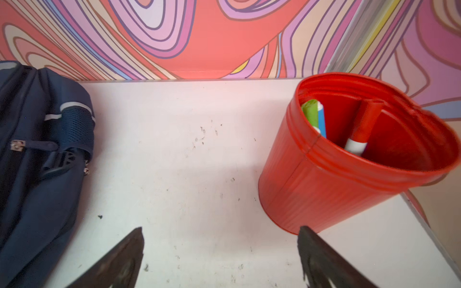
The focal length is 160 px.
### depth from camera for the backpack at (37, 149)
0.21 m.

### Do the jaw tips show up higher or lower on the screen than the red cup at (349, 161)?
Lower.

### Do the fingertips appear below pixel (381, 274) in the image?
No.

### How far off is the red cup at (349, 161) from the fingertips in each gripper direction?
0.08 m right; 0.03 m up; 0.03 m forward.

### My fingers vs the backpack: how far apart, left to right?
0.24 m left.

